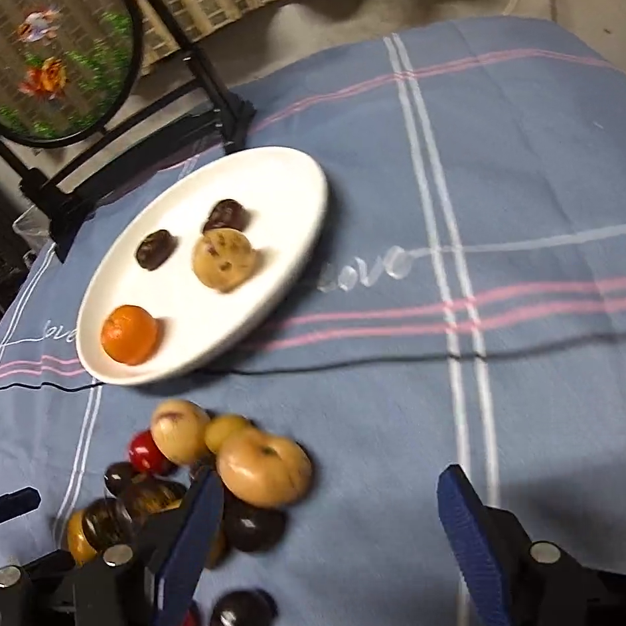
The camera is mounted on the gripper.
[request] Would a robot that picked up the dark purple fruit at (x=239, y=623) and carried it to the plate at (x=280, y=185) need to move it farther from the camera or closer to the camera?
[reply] farther
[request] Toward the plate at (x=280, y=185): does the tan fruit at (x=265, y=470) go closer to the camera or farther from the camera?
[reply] farther
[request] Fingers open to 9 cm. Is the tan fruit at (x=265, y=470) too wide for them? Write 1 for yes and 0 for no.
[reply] 0
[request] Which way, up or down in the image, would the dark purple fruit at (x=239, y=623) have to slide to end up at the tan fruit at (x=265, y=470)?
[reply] up
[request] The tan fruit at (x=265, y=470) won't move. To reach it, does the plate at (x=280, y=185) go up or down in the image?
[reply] down
